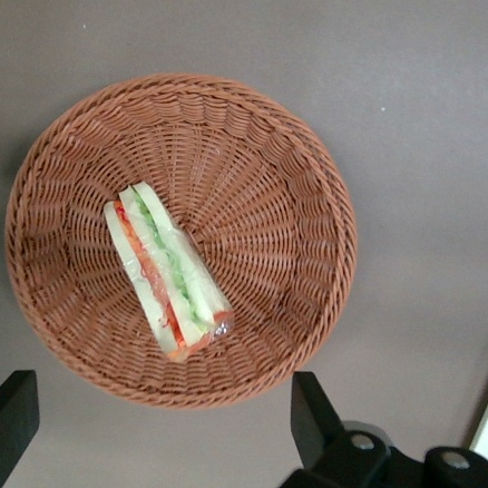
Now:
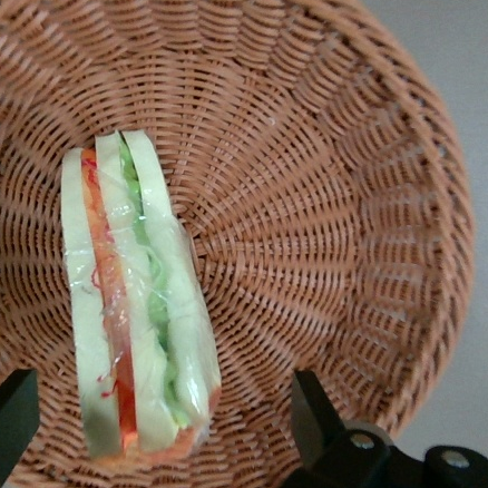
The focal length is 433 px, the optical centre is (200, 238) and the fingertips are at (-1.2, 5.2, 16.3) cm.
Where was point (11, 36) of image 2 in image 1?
[77, 135]
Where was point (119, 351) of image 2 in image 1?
[165, 304]
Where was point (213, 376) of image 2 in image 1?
[216, 305]
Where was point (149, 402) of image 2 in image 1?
[185, 324]
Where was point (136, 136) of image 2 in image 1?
[141, 186]
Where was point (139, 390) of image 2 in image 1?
[179, 320]
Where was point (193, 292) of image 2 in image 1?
[194, 266]
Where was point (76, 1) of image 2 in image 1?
[112, 112]
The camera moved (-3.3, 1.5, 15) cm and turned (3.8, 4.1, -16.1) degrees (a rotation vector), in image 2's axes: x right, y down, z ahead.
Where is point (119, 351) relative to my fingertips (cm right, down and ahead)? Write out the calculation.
Same point in image 1: (165, 304)
Lens distortion: small
Corrected for the turn = (165, 304) rotated by (-3.8, -4.1, 16.1) degrees = (112, 317)
Shift in y = 317 − 351 = -34 px
Pixels from centre = 317 − 238 = 79 px
Depth = (focal length × move down − pixels from centre × move ahead) ÷ shift = (433 × 1.5 − 79 × 15) ÷ (-34) = (649.5 − 1185) ÷ (-34) = -535.5 ÷ (-34) = 15.8 cm
Right of the camera = (x − centre x) × depth ÷ focal length = (119 − 200) × 15.8 ÷ 433 = -3.0 cm
Down from the camera = (y − centre y) × depth ÷ focal length = (351 − 238) × 15.8 ÷ 433 = 4.1 cm
Offset = (right, down, depth) − fingertips = (-3.0, 4.1, 15.8) − (-1.2, 5.2, 16.3) = (-1.8, -1.1, -0.5) cm
Between the fingers? maybe
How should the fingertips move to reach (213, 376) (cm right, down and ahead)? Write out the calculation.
Same point in image 1: (216, 305)
Lens distortion: small
Corrected for the turn = (216, 305) rotated by (-3.8, -4.1, 16.1) degrees = (162, 332)
Shift in x = 162 − 213 = -51 px
Pixels from centre = 162 − 200 = -38 px
Depth = (focal length × move right − pixels from centre × move ahead) ÷ shift = (433 × (-3.3) − (-38) × 15) ÷ (-51) = (-1428.9 − (-570)) ÷ (-51) = -858.9 ÷ (-51) = 16.8 cm
Right of the camera = (x − centre x) × depth ÷ focal length = (213 − 200) × 16.8 ÷ 433 = 0.5 cm
Down from the camera = (y − centre y) × depth ÷ focal length = (376 − 238) × 16.8 ÷ 433 = 5.4 cm
Offset = (right, down, depth) − fingertips = (0.5, 5.4, 16.8) − (-1.2, 5.2, 16.3) = (1.7, 0.2, 0.5) cm
Between the fingers? maybe
